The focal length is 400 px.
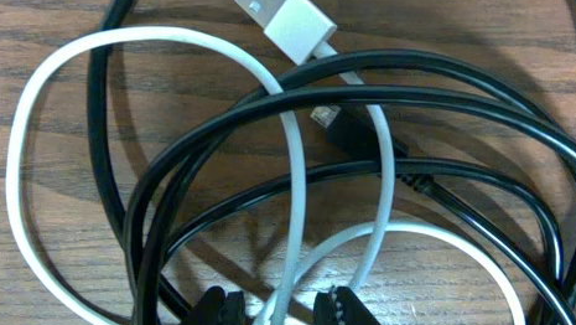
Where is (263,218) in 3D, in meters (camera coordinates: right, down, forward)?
(-0.007, 0.016, 0.116)

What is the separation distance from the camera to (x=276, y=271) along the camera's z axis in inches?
4.62

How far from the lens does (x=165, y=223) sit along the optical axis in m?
0.100

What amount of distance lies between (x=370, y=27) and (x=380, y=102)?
0.083 feet

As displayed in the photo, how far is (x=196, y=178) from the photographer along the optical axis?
0.372 feet

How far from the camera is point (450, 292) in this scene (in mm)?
120

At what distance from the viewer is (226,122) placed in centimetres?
9.3

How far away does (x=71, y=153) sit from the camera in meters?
0.112

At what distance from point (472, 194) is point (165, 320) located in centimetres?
9.7

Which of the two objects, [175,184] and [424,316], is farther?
[424,316]

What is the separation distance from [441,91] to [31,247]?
120 mm

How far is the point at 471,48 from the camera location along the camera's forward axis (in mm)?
112

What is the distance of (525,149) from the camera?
0.115 metres

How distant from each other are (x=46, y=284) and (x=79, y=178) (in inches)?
1.31

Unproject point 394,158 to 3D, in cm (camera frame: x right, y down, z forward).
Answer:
(2.9, -0.1, 10.9)

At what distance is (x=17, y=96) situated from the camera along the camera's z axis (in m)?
0.110

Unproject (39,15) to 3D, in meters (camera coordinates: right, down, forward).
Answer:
(-0.068, -0.040, 0.107)

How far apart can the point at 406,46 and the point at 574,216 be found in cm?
7.0

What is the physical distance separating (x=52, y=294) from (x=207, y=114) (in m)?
0.071
